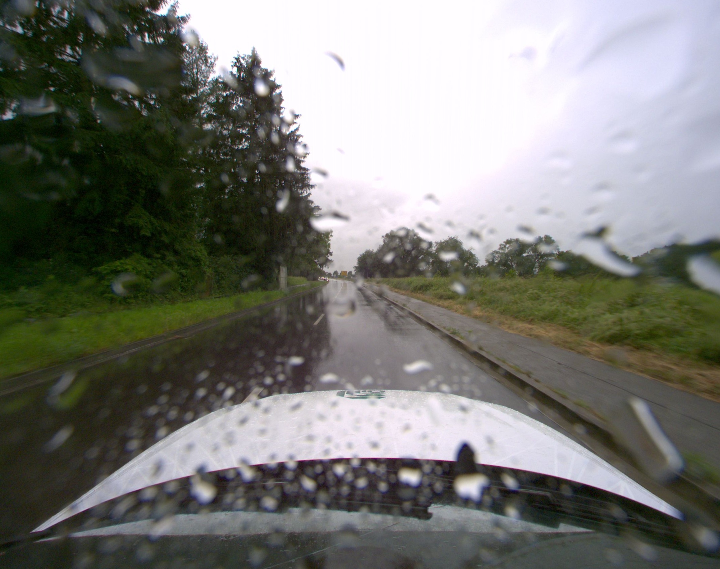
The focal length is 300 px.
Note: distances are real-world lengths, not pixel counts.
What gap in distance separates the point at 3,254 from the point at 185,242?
21.7 feet

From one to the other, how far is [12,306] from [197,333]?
199 inches

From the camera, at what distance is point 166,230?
1464cm

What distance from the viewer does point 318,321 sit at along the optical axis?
10620 millimetres

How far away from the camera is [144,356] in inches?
299

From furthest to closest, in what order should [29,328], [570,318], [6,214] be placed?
[6,214] → [570,318] → [29,328]

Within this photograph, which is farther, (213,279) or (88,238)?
(213,279)

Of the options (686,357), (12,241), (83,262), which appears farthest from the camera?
(83,262)

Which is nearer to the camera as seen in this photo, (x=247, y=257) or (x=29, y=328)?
(x=29, y=328)

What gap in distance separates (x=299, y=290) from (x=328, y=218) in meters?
16.8

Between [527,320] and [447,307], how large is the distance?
511 cm

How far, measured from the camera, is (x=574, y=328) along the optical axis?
708cm

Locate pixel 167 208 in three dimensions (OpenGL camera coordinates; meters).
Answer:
(-9.93, 3.88, -15.18)

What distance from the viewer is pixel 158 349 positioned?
798cm

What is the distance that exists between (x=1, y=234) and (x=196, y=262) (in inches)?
286

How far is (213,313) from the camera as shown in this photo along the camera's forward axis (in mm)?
10895

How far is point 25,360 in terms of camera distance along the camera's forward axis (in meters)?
4.61

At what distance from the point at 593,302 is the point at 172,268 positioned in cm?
1711

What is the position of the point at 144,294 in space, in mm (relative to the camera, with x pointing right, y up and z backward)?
(-9786, -463, -13403)

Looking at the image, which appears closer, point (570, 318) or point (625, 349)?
point (625, 349)

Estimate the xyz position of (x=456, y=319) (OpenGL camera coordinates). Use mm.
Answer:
(3195, -1147, -9928)

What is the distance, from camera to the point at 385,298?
21.7 meters

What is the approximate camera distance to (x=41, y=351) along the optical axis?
517 centimetres
